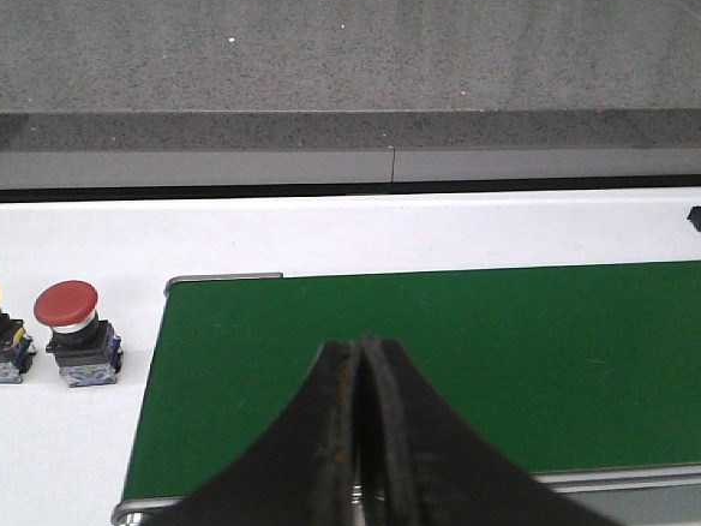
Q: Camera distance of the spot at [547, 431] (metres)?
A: about 0.325 metres
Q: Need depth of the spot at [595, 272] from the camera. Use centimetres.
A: about 41.5 centimetres
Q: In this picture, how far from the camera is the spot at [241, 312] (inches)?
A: about 15.2 inches
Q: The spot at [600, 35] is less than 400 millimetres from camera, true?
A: no
